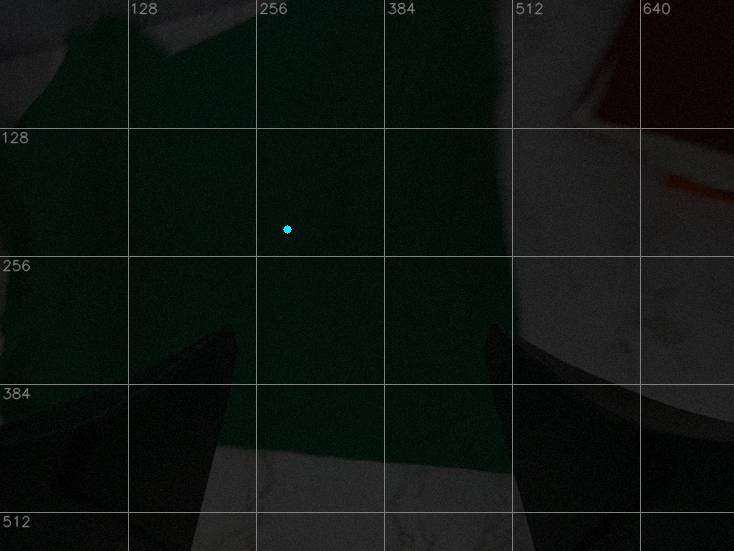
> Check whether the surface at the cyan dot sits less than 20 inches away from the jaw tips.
Yes.
